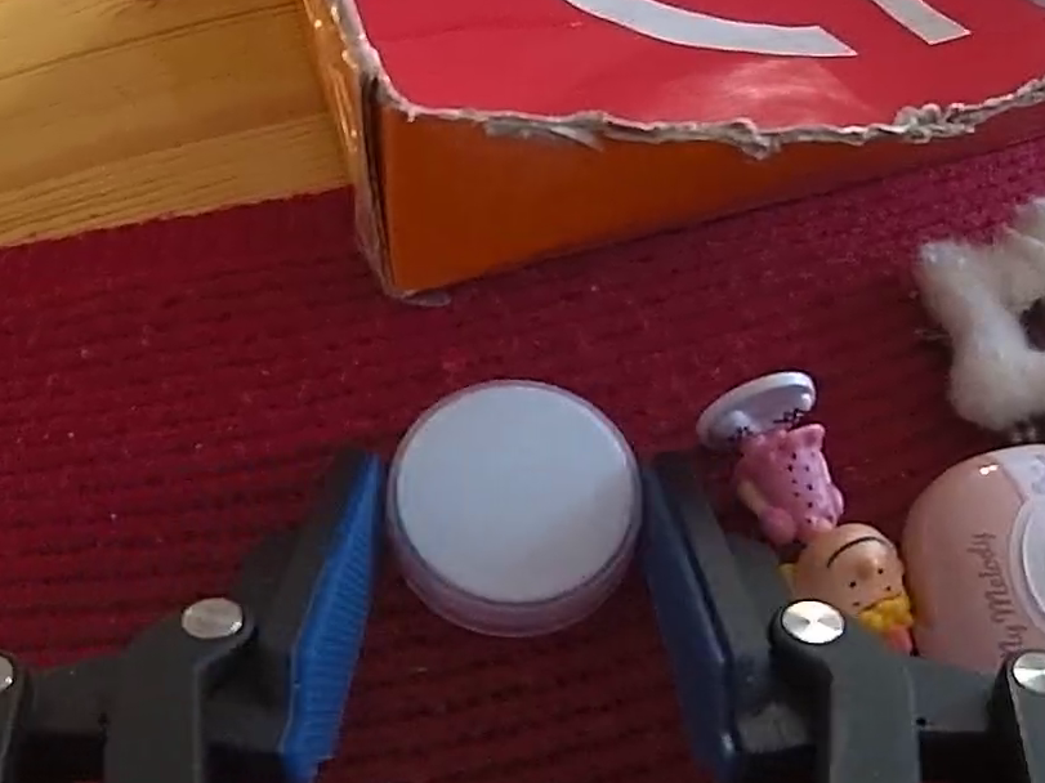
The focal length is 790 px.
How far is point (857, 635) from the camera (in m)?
0.072
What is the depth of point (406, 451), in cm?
11.9
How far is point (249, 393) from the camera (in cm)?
13.9
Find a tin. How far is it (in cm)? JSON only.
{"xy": [512, 502], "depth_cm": 11.4}
